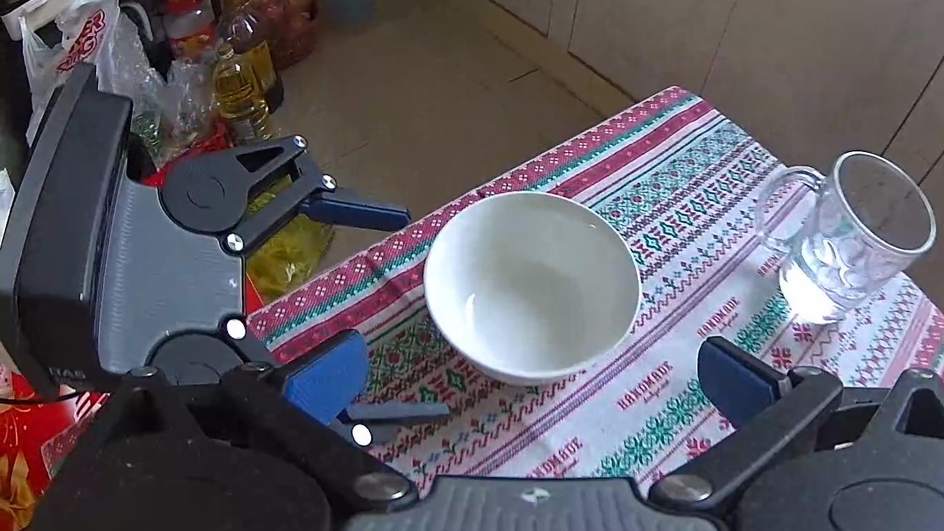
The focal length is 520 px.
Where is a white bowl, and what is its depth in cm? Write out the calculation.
Pixel: (531, 282)
Endpoints: (475, 203), (586, 365)
Apparent span = sqrt((586 - 475)**2 + (365 - 203)**2) = 196 px
Real span ~ 10.6 cm
Depth = focal length * real span / apparent span = 520 * 10.6 / 196 = 28.1 cm
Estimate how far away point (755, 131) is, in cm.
95.0
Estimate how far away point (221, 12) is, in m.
1.037
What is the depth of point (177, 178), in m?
0.186
